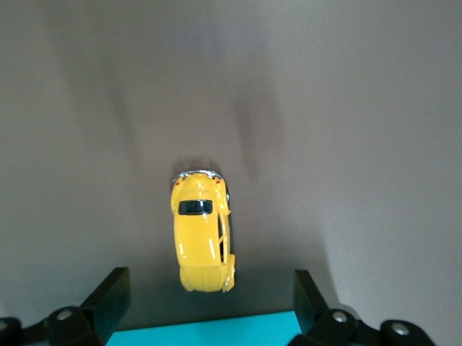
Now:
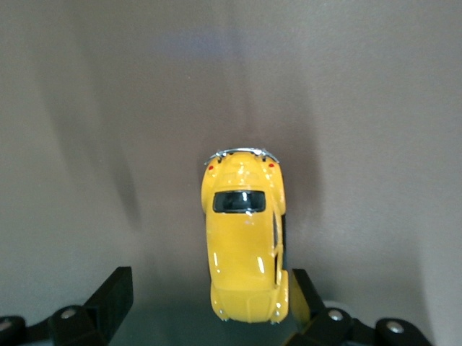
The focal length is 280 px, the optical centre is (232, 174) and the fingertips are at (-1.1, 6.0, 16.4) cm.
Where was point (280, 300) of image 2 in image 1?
[228, 275]
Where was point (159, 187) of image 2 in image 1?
[141, 194]
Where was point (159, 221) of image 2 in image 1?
[141, 219]
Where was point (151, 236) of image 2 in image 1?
[135, 230]
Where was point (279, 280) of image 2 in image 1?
[226, 260]
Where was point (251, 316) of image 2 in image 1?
[208, 287]
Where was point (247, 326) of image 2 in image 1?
[206, 294]
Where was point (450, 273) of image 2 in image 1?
[345, 251]
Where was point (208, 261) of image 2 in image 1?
[175, 250]
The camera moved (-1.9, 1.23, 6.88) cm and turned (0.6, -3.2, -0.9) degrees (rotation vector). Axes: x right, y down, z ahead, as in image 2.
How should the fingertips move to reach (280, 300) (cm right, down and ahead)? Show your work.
In image 1: (228, 275)
Lens distortion: small
Without the rotation = (228, 275) rotated by (-0.6, 3.2, 0.9) degrees = (242, 278)
Disparity in x = 242 − 280 = -38 px
Pixels from centre = 242 − 232 = 10 px
Depth = (focal length × move right − pixels from centre × move ahead) / disparity = (280 × (-1.9) − 10 × 6.88) / (-38) = (-532 − 68.8) / (-38) = -600.8 / (-38) = 15.8 cm
Right of the camera = (x − centre x) × depth / focal length = (280 − 232) × 15.8 / 280 = 2.7 cm
Down from the camera = (y − centre y) × depth / focal length = (300 − 174) × 15.8 / 280 = 7.1 cm
Offset = (right, down, depth) − fingertips = (2.7, 7.1, 15.8) − (-1.1, 6.0, 16.4) = (3.8, 1.1, -0.6) cm
Between the fingers? maybe
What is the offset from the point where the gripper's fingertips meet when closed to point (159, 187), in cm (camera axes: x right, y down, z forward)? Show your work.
In image 1: (141, 194)
Lens distortion: small, but the parallax is too slight for a reliable depth
Depth ≈ 17.1 cm
Right of the camera = (x − centre x) × depth / focal length = (159 − 232) × 17.1 / 280 = -4.5 cm
Down from the camera = (y − centre y) × depth / focal length = (187 − 174) × 17.1 / 280 = 0.8 cm
Offset = (right, down, depth) − fingertips = (-4.5, 0.8, 17.1) − (-1.1, 6.0, 16.4) = (-3.4, -5.2, 0.7) cm
Between the fingers? no
